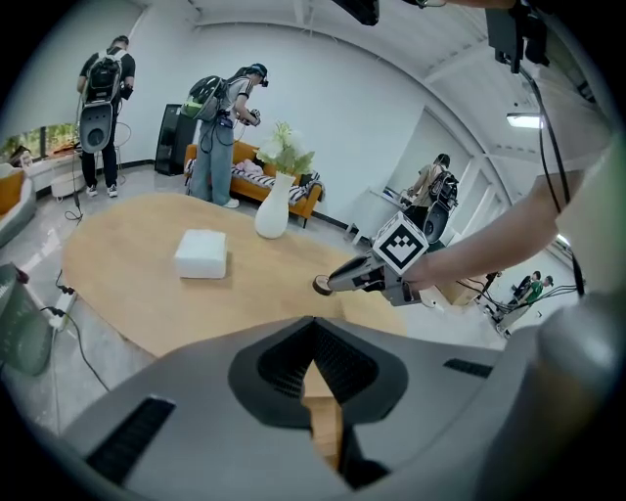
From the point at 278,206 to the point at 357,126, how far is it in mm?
2180

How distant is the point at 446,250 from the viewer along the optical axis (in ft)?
0.694

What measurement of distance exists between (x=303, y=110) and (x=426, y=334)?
296.5cm

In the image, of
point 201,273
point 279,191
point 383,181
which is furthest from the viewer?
point 383,181

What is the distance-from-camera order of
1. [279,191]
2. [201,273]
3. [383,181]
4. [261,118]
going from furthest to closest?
[383,181], [261,118], [279,191], [201,273]

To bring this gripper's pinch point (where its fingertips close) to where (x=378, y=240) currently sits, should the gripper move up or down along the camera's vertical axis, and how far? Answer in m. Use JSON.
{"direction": "up", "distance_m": 0.066}

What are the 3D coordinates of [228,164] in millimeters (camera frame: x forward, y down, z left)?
(1175, -780, 772)

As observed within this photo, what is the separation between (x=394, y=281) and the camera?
219 millimetres

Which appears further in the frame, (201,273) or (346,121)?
(346,121)

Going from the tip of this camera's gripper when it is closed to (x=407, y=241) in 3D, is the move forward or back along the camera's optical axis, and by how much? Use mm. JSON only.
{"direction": "forward", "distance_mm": 89}

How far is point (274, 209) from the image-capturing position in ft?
1.365

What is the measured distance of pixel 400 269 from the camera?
0.684 feet

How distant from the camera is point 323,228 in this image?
2.055 meters

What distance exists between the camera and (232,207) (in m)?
1.486

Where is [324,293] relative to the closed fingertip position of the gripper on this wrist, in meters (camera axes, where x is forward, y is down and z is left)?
(0.241, 0.056, -0.024)

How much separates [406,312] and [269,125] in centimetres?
280.3

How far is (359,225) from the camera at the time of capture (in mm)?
2123

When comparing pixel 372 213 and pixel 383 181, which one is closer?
pixel 372 213

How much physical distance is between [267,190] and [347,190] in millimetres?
1254

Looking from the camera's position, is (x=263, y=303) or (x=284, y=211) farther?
(x=284, y=211)

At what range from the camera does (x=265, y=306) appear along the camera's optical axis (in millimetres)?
265

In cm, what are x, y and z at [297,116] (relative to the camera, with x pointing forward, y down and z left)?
(163.6, -180.0, 18.3)

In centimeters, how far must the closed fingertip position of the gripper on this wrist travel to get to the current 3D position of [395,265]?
16.0

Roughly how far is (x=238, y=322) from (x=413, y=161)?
3.000m

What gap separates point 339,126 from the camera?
1.707 m

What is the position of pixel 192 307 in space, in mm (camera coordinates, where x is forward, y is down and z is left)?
(198, 99, 197)

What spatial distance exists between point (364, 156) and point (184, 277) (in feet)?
7.932
